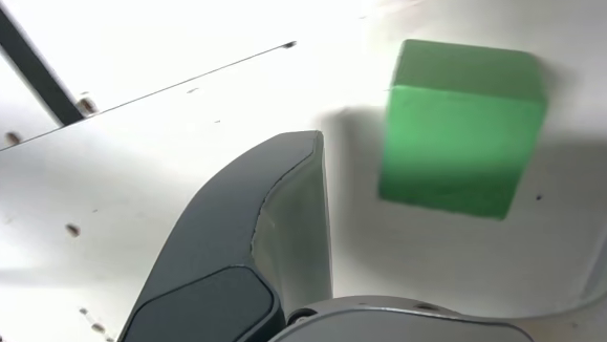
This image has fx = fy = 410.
The physical width of the green cube comes out to 39 millimeters.
Measured from the camera, the green cube is 108 millimeters away.
